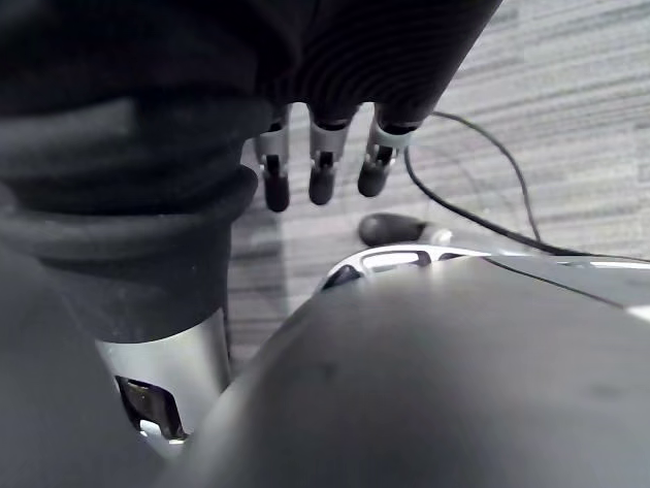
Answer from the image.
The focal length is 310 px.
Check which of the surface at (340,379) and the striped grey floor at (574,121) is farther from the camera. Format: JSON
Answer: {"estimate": "striped grey floor at (574,121)"}
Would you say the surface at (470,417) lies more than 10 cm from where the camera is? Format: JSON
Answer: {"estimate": false}
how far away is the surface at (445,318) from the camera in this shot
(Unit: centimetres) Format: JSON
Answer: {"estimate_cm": 11}
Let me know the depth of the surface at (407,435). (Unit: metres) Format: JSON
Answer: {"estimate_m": 0.07}
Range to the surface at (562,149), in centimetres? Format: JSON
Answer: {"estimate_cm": 51}
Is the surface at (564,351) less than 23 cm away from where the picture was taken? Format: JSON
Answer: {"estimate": true}
